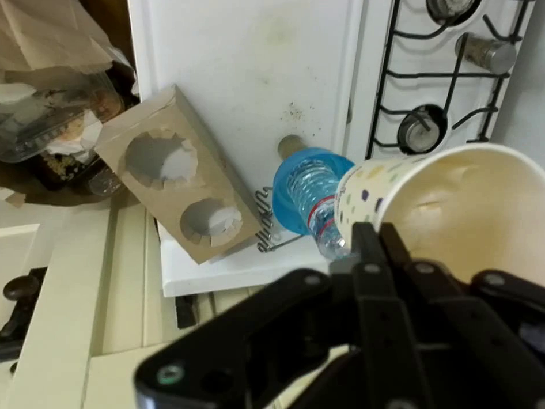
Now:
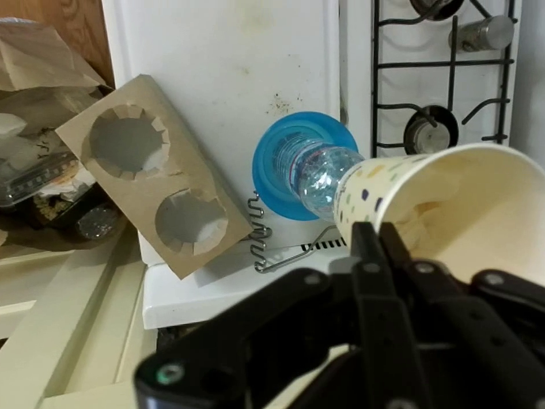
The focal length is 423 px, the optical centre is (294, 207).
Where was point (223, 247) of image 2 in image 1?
[235, 242]
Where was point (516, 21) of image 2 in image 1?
[520, 39]
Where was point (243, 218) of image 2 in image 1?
[255, 218]
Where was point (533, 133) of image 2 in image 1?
[511, 131]
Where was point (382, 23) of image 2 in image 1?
[397, 33]
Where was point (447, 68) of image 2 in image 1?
[449, 78]
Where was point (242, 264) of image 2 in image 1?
[247, 244]
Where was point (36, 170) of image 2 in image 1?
[41, 124]
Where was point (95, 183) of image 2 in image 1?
hidden
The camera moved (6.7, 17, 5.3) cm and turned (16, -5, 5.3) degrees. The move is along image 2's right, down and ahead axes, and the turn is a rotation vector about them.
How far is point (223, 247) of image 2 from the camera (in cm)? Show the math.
In image 1: (235, 242)
Lens distortion: small
Without the rotation = (235, 242) rotated by (-16, 5, -5.3) degrees = (279, 370)
Disparity in y = 370 - 247 = 123 px
Pixels from centre = 370 - 207 = 163 px
Depth = (focal length * move down - pixels from centre * move ahead) / disparity = (423 * 17 - 163 * 5.3) / 123 = (7191 - 863.9) / 123 = 6327.1 / 123 = 51.4 cm
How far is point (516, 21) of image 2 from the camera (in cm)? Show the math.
In image 1: (520, 39)
Lens distortion: small
Without the rotation = (520, 39) rotated by (-16, 5, -5.3) degrees = (539, 139)
Disparity in y = 139 - 21 = 118 px
Pixels from centre = 139 - 207 = -68 px
Depth = (focal length * move down - pixels from centre * move ahead) / disparity = (423 * 17 - (-68) * 5.3) / 118 = (7191 - (-360.4)) / 118 = 7551.4 / 118 = 64.0 cm
